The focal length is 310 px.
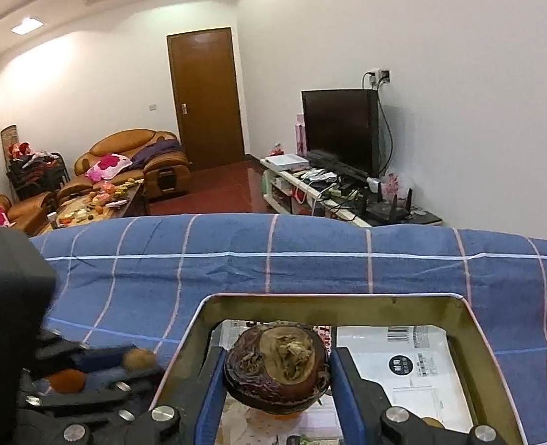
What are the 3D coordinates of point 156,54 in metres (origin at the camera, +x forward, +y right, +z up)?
(3.544, -1.564, 2.380)

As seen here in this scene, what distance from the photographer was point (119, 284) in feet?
0.993

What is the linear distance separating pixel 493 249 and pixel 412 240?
82 mm

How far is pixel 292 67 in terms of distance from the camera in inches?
96.50

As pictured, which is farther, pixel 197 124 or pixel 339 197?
pixel 197 124

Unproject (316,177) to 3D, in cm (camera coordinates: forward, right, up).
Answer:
(177.2, 24.9, 26.7)

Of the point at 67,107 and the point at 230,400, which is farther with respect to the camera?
the point at 67,107

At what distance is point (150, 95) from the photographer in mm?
3704

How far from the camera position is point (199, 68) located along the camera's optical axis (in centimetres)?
380.7

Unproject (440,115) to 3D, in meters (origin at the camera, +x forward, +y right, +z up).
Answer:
(1.118, 0.702, 0.488)

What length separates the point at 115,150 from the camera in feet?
11.127

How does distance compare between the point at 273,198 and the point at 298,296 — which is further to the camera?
the point at 273,198

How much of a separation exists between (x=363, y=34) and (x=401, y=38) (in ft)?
1.085

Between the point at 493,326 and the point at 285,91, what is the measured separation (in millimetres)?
2846

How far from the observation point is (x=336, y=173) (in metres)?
1.722

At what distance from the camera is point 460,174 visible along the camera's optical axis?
3.568 ft

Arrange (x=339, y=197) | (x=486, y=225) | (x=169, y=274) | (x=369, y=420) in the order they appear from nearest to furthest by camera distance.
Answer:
(x=369, y=420) < (x=169, y=274) < (x=486, y=225) < (x=339, y=197)

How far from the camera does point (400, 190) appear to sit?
52.80 inches

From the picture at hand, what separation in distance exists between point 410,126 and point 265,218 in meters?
1.294

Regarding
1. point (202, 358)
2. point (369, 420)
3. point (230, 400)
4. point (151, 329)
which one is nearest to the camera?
point (369, 420)

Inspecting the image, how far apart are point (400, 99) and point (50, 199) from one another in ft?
11.504

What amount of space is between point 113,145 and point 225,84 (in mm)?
1718

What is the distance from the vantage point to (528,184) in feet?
2.523
